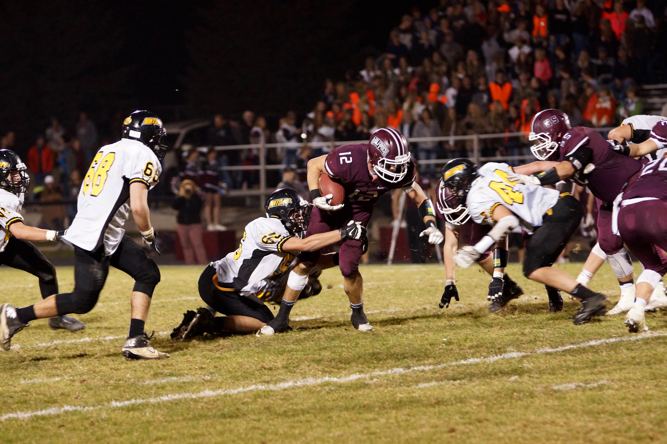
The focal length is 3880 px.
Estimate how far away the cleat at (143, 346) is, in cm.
2620.0
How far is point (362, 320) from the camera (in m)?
27.845
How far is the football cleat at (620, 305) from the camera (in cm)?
2980.0
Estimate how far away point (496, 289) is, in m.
30.162
